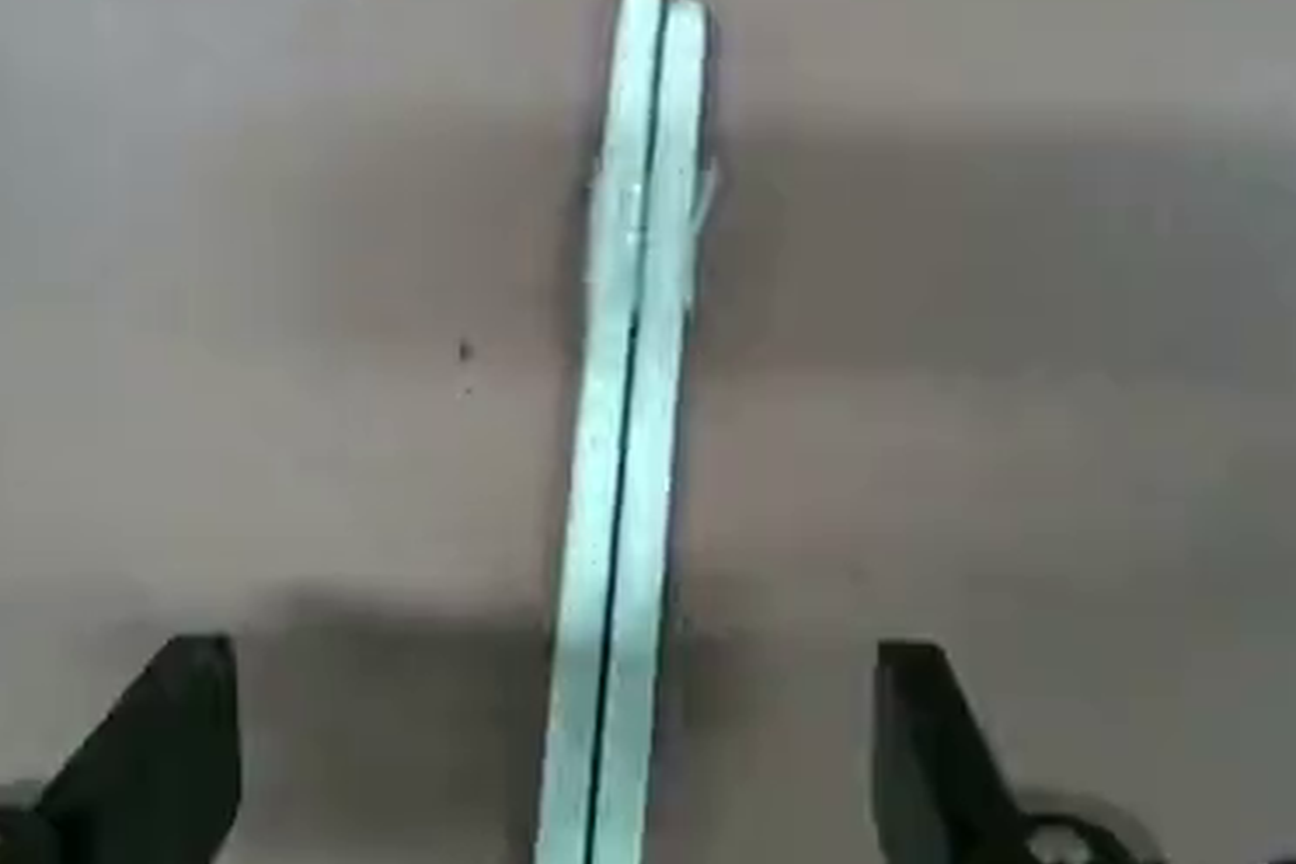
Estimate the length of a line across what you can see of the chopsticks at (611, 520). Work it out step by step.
Actual size ~ 1.3 cm
Edges: (566, 517), (671, 526)
Size in pixels = sqrt((671 - 566)**2 + (526 - 517)**2) = 105 px
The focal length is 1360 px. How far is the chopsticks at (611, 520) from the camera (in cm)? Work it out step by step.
Depth = focal length * actual size / size in pixels = 1360 * 1.3 / 105 = 16.8 cm
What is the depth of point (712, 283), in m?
0.17
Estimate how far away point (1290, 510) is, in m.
0.17
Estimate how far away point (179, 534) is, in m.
0.17
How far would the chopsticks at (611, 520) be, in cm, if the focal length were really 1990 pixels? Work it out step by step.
Depth = focal length * actual size / size in pixels = 1990 * 1.3 / 105 = 24.6 cm
